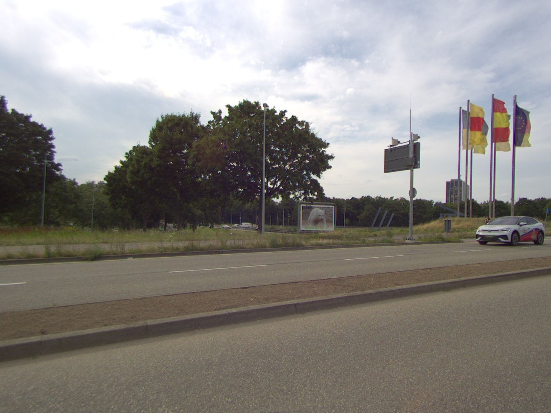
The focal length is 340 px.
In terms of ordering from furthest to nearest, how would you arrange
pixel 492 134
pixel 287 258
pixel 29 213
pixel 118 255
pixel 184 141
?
pixel 29 213
pixel 492 134
pixel 184 141
pixel 118 255
pixel 287 258

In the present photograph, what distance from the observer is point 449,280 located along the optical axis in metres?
6.64

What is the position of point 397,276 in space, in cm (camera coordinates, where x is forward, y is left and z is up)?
(682, -245, -135)

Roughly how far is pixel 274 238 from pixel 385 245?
517cm

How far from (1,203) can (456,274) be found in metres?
45.2

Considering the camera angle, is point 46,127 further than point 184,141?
Yes

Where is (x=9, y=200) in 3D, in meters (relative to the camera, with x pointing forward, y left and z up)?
(38.20, 30.08, 0.60)

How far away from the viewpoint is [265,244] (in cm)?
1499

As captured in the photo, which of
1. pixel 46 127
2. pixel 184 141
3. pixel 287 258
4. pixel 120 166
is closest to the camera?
pixel 287 258

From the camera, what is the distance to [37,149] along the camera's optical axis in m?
41.4

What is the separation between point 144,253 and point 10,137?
109 feet

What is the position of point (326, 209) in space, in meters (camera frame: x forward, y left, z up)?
(71.13, -10.62, -0.53)

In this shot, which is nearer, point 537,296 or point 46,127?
point 537,296

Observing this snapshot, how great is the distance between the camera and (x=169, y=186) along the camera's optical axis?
4000 centimetres

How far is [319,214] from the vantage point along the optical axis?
7067 cm

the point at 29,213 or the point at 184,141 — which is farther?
the point at 29,213

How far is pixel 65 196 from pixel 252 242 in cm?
6728

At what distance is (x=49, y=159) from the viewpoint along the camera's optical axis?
42.5m

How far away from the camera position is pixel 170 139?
36110mm

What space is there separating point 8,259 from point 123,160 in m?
36.8

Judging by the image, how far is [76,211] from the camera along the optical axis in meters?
72.4

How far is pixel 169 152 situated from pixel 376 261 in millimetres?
30217

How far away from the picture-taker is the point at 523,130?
2144 inches
